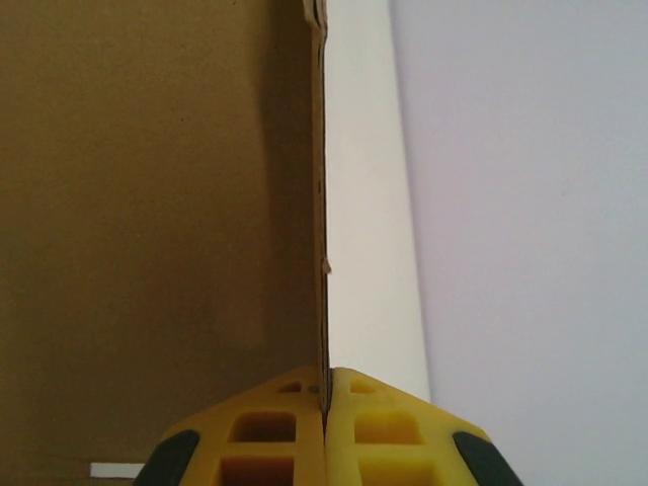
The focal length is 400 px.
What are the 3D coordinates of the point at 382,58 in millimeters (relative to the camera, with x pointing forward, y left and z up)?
(440, -63, 206)

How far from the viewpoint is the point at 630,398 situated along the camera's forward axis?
463 mm

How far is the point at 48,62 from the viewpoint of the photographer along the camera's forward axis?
0.360ft

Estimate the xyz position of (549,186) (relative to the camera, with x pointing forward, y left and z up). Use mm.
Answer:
(437, -248, 62)

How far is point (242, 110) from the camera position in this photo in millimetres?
110

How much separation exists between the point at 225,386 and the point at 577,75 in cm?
45.4

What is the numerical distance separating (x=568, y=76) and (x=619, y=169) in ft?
0.359

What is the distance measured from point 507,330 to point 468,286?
0.247 feet

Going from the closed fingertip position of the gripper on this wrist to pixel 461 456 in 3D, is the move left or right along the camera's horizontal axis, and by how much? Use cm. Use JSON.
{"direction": "right", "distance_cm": 1.9}

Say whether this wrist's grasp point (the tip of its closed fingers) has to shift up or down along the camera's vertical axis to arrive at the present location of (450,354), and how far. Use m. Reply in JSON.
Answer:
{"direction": "down", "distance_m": 0.121}

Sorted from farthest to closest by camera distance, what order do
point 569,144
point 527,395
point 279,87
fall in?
point 527,395, point 569,144, point 279,87

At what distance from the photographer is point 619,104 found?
1.281ft

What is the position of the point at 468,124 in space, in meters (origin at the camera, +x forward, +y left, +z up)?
(0.458, -0.165, 0.138)

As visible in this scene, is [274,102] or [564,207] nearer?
[274,102]

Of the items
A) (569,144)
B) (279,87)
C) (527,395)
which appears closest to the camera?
(279,87)

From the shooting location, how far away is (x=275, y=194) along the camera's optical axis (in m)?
0.112

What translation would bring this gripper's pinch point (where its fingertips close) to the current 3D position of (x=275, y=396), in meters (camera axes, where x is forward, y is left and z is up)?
(-0.017, 0.011, 0.006)

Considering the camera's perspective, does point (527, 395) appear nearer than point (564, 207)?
No

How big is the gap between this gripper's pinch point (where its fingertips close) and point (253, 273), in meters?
0.041

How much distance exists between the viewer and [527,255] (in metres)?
0.468

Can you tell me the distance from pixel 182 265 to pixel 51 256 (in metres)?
0.040

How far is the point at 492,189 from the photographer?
0.465m

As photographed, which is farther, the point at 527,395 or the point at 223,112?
the point at 527,395

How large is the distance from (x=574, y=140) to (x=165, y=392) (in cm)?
45.6

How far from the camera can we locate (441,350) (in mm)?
556

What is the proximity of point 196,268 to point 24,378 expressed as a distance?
0.066 m

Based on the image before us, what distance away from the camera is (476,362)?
53.7 centimetres
